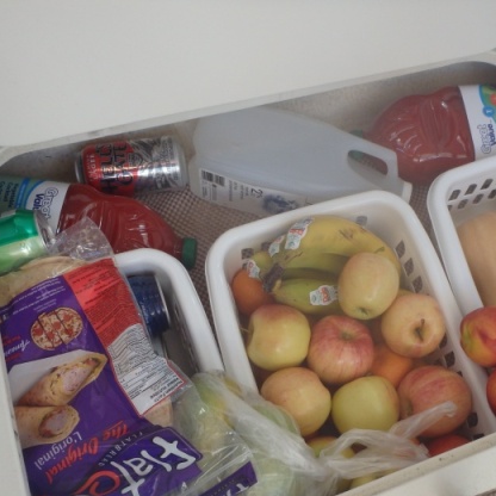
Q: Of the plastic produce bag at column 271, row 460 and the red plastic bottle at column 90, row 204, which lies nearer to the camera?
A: plastic produce bag
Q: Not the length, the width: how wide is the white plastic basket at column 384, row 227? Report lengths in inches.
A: 9.7
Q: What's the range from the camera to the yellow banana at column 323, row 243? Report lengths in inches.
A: 41.7
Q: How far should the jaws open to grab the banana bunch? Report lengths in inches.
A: 4.2
